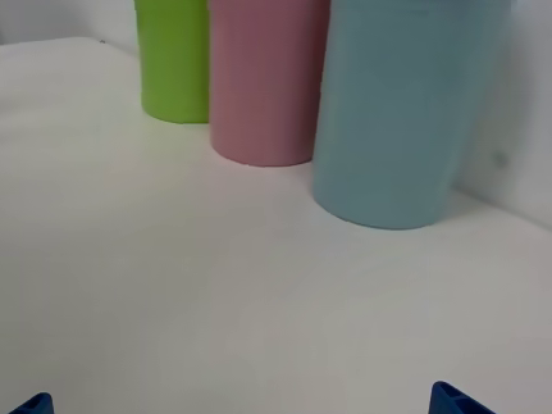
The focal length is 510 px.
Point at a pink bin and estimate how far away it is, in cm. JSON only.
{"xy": [269, 27], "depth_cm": 53.0}
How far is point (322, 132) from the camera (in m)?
0.521
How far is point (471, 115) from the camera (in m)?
0.464
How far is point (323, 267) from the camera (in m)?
0.458
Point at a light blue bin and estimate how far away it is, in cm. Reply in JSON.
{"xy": [404, 83], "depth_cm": 43.2}
